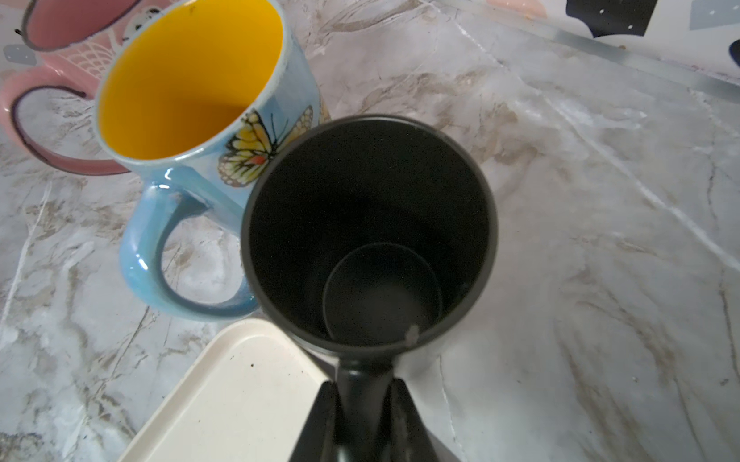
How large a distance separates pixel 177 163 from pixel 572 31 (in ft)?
1.004

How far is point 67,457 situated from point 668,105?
437mm

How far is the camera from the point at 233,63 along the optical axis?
150mm

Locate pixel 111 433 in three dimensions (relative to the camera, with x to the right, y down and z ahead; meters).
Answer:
(-0.164, 0.121, 0.189)

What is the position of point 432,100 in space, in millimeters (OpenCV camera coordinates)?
(47, -93, 229)

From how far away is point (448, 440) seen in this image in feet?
0.513

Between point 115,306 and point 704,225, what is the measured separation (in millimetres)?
379

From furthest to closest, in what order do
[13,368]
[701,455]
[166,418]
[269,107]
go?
[13,368] → [166,418] → [701,455] → [269,107]

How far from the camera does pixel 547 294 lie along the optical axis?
170mm

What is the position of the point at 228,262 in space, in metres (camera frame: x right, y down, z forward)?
(-0.103, 0.021, 0.216)

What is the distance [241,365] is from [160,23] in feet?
0.572

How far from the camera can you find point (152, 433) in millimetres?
176

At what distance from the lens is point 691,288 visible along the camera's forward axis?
159mm

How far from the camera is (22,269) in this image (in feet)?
0.823

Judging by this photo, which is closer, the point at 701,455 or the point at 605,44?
the point at 701,455

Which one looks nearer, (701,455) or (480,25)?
(701,455)

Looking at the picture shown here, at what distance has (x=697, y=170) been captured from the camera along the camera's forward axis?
17.8 cm

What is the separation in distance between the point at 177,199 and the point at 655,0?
1.027 ft

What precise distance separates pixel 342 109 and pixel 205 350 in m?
0.189

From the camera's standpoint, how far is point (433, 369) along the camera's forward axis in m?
0.168

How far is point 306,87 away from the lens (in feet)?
0.399

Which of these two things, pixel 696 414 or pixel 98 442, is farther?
pixel 98 442

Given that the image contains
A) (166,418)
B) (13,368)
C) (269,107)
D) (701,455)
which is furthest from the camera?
(13,368)
